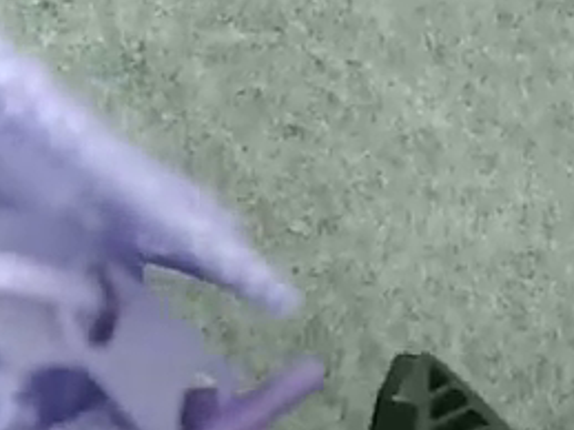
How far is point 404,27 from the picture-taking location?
31.8 centimetres

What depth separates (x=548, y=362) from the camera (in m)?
0.30

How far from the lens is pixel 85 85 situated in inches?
10.88

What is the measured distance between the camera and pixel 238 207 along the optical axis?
0.921 ft

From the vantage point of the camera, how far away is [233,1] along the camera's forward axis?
301mm

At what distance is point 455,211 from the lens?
0.30m

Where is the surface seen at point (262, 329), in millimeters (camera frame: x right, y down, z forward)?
(-7, 31, 272)

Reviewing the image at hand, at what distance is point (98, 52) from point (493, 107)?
0.12 meters

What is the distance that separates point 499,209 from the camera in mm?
309

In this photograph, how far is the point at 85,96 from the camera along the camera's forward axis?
275mm

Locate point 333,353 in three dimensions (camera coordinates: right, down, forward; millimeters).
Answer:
(13, 38, 277)

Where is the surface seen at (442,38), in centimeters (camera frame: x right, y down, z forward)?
(4.8, -5.5, 32.1)

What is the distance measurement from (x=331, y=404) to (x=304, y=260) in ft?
0.13

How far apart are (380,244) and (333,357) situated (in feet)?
0.12

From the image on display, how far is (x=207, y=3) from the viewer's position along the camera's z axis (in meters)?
0.30

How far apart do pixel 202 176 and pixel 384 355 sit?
7.1cm
